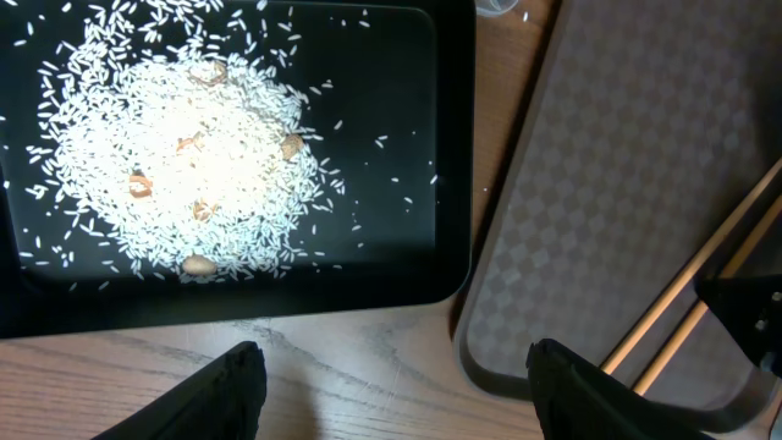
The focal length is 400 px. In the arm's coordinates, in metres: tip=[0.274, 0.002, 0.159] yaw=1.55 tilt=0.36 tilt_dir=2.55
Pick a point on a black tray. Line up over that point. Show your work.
Black tray: pixel (397, 65)
Where the gripper would land: (341, 234)
Offset right in the picture ≈ 0.036 m
Offset up in the picture ≈ 0.106 m
Picture right, in the arm's axes = (cos(yaw), sin(yaw)) = (cos(1.55), sin(1.55)) = (0.021, 1.000)
Picture up, in the arm's axes = (-sin(yaw), cos(yaw)) = (-1.000, 0.021)
Move = offset right × picture right + offset up × picture up = 0.036 × (0.021, 1.000) + 0.106 × (-1.000, 0.021) = (-0.105, 0.038) m
New position = tip + move = (0.274, 0.002) + (-0.105, 0.038) = (0.169, 0.040) m
Length of the move = √((-0.105)² + 0.038²) = 0.112 m
Already lined up (within 0.02 m)? 0.112 ≥ 0.02, so no
